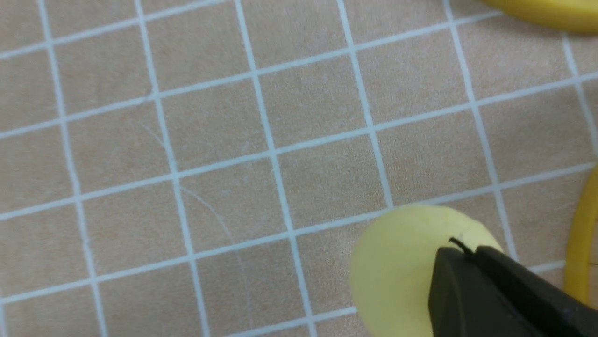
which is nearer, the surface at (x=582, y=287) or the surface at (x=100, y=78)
surface at (x=582, y=287)
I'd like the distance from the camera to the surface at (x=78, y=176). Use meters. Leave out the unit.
0.206
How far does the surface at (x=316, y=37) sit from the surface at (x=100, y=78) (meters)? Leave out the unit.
0.108
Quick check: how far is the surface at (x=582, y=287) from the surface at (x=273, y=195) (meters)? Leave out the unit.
0.138
